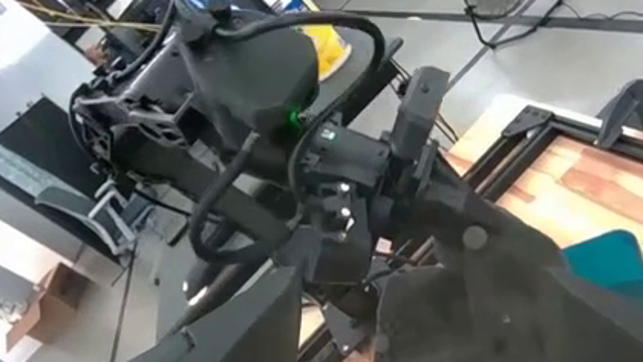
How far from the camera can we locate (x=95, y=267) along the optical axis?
505.6 cm

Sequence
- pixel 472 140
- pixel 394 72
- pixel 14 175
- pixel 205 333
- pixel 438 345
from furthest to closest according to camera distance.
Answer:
pixel 14 175
pixel 394 72
pixel 472 140
pixel 438 345
pixel 205 333

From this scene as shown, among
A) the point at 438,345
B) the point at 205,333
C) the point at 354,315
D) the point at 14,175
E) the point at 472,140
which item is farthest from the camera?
the point at 14,175

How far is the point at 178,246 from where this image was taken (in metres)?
1.348

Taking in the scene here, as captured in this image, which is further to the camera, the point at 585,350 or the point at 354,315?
the point at 354,315

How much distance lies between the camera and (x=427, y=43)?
11.692 ft

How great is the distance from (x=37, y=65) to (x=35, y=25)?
0.334 metres

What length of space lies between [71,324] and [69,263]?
1.905ft

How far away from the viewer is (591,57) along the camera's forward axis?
215.8cm

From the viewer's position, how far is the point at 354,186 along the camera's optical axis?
0.324 metres

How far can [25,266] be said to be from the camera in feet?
15.981

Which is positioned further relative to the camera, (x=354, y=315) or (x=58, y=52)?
(x=58, y=52)

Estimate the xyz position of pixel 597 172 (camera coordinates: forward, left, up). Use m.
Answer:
(0.575, -0.339, 0.011)

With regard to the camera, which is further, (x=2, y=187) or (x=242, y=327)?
(x=2, y=187)

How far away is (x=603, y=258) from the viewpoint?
0.443 metres

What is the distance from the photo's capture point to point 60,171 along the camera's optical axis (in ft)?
15.482

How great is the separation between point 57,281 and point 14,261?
399 millimetres

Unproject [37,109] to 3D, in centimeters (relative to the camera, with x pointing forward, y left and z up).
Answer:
(475.2, 250.4, 62.6)

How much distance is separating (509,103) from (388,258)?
0.327m

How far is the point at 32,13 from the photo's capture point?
179.16 inches

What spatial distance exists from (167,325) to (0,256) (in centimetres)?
455.5

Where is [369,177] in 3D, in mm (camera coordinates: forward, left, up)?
(328, -33, 2)

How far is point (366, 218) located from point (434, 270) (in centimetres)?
16.0
